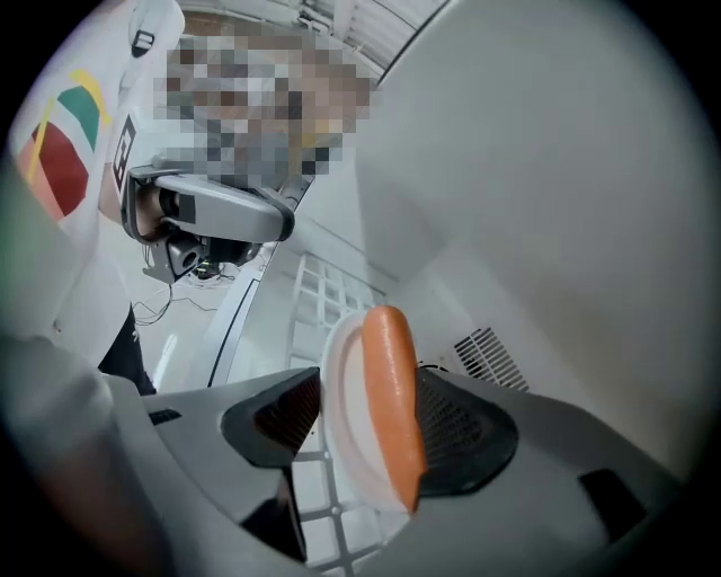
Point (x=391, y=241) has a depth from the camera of 0.215 m.
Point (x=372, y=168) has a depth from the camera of 0.158 m.
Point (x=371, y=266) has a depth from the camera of 0.240 m.
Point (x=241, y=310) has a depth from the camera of 0.416 m.
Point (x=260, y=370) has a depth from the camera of 0.295 m.
